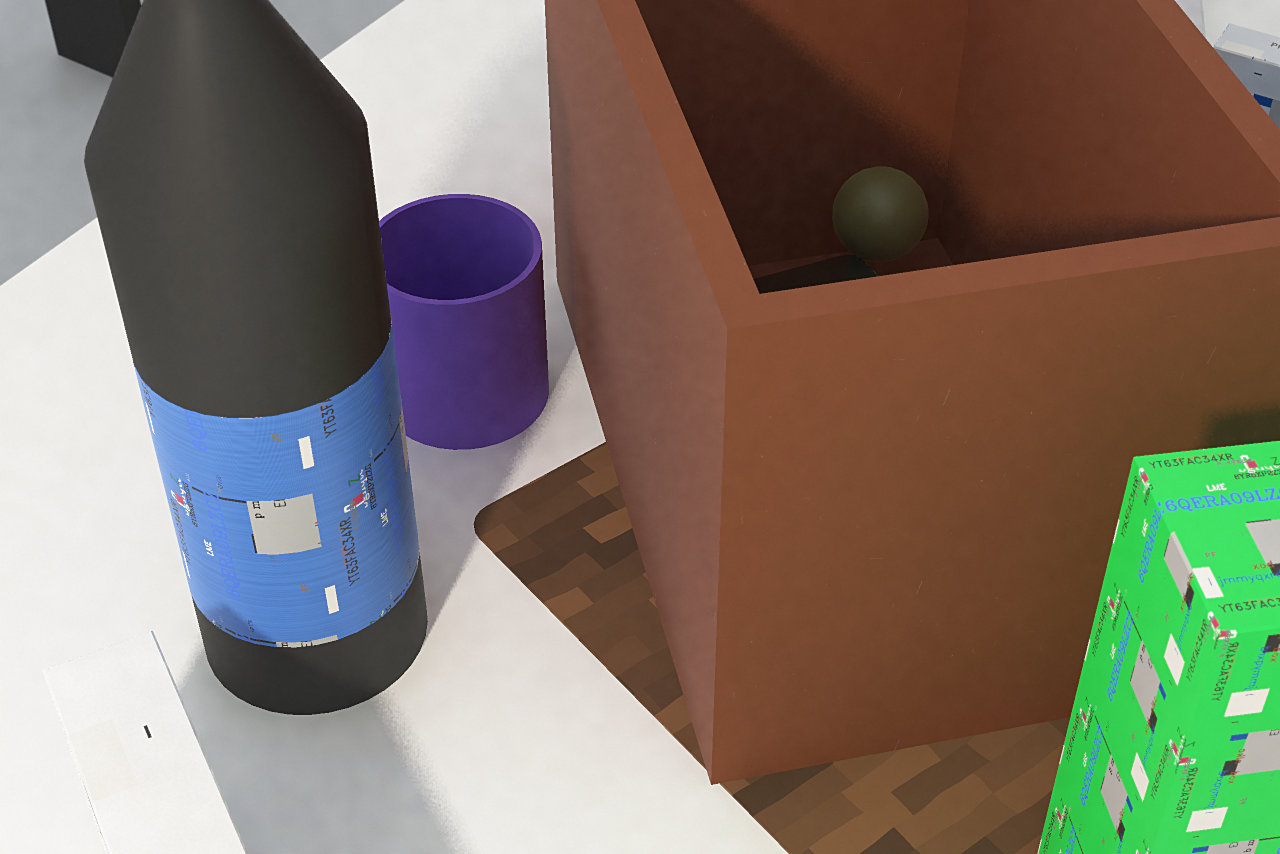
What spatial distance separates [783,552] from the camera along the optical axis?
2.044 feet

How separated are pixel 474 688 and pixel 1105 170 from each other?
1.024 feet

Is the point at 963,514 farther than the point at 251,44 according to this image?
Yes

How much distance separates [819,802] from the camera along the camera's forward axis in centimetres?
69.7

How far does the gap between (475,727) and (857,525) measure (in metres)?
0.186

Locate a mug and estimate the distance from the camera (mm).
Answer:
(469, 343), 792 mm

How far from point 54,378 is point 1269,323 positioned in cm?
53.5

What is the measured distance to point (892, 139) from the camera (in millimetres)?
885

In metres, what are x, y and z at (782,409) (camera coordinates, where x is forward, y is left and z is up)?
(0.578, -0.043, 0.005)

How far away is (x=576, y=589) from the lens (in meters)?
0.772

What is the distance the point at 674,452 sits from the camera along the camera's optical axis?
66.9 centimetres

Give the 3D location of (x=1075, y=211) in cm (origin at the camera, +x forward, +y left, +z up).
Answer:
(76.3, -17.4, 8.6)

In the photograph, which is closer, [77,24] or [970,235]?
[970,235]

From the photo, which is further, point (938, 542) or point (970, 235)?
point (970, 235)

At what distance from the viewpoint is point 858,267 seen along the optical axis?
854mm

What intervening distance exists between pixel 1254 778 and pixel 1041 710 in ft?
0.628

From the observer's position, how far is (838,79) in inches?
33.66

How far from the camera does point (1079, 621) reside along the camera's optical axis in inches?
26.94
